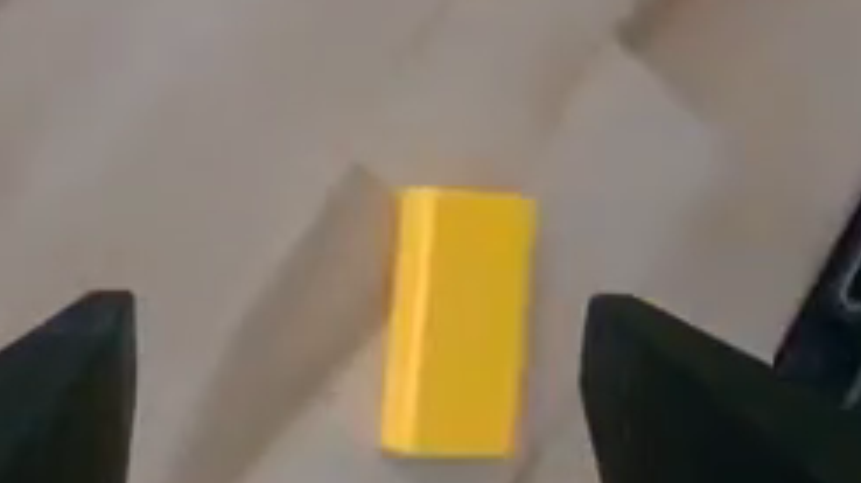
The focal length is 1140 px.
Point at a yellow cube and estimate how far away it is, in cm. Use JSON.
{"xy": [467, 229], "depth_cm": 27.1}
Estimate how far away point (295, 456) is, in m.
0.27
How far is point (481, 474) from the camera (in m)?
0.28
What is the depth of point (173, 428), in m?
0.26
